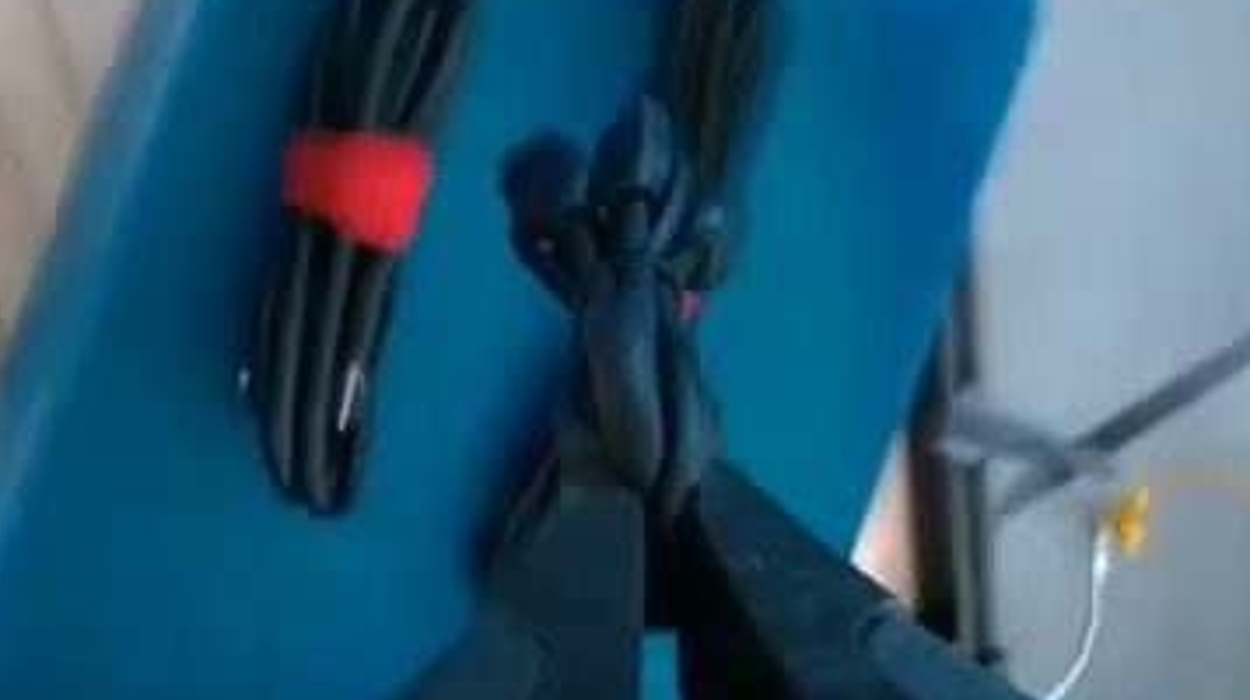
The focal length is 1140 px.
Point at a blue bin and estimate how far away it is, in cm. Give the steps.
Pixel: (152, 614)
Edges: (89, 131), (893, 429)
Span in the image = √((893 - 89)² + (429 - 131)²) = 857 px
Actual span ≈ 18.3 cm
Distance = focal length × actual span / span in the image = 1140 × 18.3 / 857 = 24.3 cm
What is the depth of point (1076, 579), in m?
2.20
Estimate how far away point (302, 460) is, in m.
0.22
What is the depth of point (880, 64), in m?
0.29
